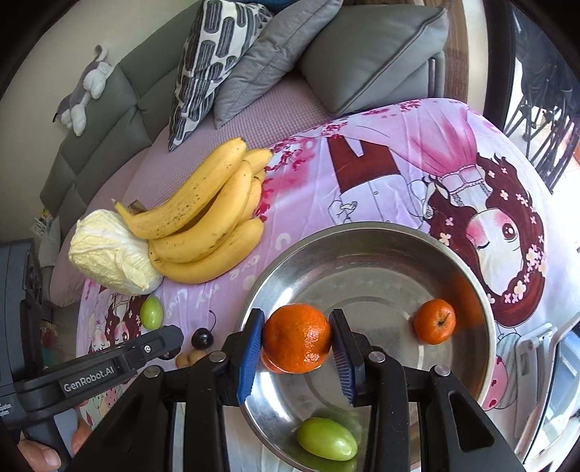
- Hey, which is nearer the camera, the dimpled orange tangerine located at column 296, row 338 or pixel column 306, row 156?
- the dimpled orange tangerine located at column 296, row 338
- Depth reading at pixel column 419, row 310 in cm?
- about 16.0 cm
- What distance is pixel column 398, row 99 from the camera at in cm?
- about 29.6 cm
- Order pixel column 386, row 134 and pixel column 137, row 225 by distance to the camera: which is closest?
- pixel column 137, row 225
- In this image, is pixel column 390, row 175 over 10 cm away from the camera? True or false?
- true
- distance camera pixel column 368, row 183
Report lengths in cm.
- about 24.4 cm
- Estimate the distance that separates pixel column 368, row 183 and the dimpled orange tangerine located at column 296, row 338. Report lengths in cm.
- about 21.1 cm
